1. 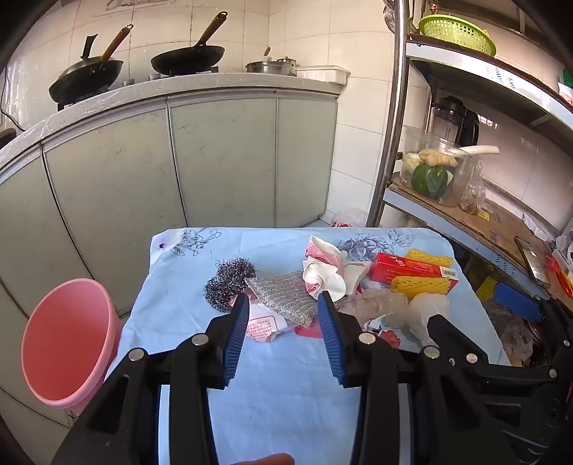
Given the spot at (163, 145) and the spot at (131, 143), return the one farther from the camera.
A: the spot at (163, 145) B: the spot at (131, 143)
A: the spot at (163, 145)
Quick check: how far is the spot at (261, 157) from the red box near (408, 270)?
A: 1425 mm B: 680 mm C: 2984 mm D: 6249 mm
B: 680 mm
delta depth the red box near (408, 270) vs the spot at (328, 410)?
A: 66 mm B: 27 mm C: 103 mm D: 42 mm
C: 103 mm
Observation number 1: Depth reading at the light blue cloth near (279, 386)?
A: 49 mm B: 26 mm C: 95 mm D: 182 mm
D: 182 mm
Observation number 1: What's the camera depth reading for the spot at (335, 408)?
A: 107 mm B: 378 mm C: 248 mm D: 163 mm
D: 163 mm
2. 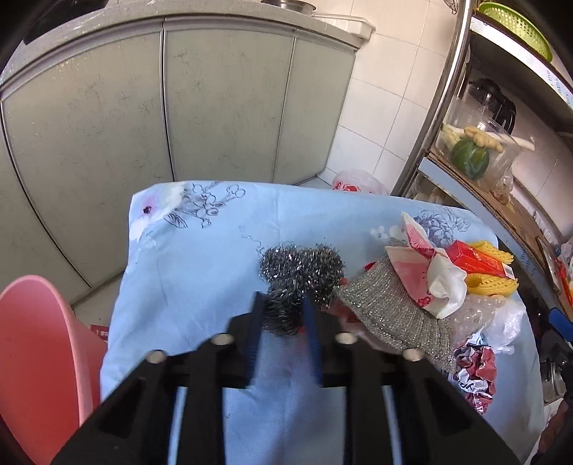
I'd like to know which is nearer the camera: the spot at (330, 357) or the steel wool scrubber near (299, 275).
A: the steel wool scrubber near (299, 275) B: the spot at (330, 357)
B: the spot at (330, 357)
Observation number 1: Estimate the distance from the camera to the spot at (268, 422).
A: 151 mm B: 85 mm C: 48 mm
A: 151 mm
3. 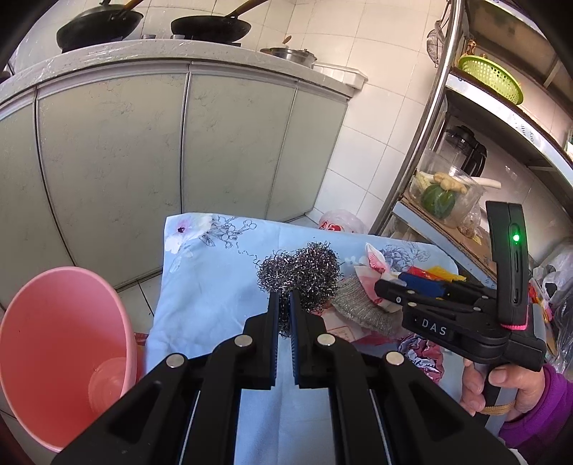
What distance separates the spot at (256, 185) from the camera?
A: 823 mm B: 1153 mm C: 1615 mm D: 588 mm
A: 823 mm
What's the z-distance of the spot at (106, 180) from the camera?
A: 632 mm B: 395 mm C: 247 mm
B: 395 mm
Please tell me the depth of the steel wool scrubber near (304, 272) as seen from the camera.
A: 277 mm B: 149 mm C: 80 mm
B: 149 mm
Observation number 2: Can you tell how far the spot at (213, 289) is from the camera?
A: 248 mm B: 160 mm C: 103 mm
B: 160 mm
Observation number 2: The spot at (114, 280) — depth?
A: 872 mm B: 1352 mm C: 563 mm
C: 563 mm
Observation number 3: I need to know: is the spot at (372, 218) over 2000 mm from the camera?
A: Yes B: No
B: No
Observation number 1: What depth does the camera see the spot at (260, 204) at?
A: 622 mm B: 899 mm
B: 899 mm
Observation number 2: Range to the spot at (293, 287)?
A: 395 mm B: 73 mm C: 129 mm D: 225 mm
C: 129 mm
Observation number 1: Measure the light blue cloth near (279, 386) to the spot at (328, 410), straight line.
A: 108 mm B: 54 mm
B: 54 mm
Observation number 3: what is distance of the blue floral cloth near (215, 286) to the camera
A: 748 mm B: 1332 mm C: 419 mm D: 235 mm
D: 235 mm
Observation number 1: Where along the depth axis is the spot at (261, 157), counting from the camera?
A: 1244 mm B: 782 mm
B: 782 mm
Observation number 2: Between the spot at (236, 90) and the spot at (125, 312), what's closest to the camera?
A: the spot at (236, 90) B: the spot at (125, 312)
B: the spot at (125, 312)
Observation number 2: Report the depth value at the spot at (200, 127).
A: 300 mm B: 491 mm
B: 491 mm
